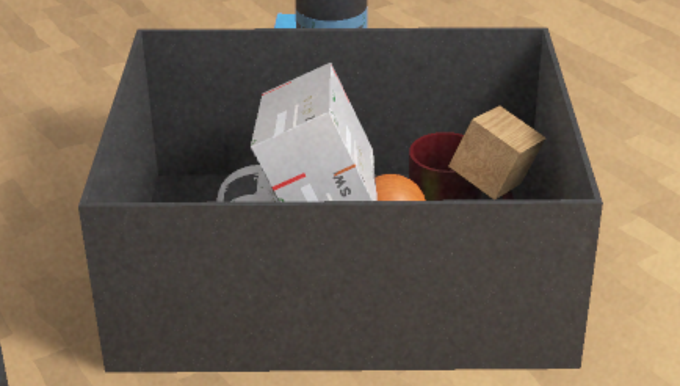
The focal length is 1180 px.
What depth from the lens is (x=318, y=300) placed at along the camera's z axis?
37.54 inches

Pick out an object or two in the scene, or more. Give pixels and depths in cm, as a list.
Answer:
- block (497, 152): 103.3 cm
- box (314, 142): 94.1 cm

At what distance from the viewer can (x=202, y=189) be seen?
1.22 metres

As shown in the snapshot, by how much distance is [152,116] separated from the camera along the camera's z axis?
1.20 meters

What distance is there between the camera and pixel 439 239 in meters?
0.92

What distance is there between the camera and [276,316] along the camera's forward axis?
96.3 cm

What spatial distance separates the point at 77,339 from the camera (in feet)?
3.39

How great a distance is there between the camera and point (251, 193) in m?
1.06

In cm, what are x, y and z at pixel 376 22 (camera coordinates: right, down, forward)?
(4.8, -22.2, 153.9)

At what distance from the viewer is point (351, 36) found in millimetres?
1148

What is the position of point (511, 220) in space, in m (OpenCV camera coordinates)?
(0.132, 0.021, 0.908)
